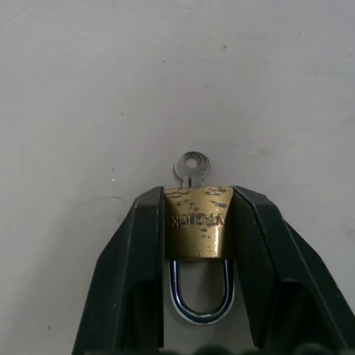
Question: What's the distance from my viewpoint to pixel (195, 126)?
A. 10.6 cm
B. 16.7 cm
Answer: A

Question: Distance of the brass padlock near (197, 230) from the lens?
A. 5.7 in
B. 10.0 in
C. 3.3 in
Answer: C

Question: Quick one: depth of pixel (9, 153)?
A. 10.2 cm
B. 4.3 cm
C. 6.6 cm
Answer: A

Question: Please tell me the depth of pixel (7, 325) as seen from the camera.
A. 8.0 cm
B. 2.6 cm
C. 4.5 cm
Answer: A

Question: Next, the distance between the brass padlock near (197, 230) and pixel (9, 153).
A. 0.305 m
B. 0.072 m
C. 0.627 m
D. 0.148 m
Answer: B

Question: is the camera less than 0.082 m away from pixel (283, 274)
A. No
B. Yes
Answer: B

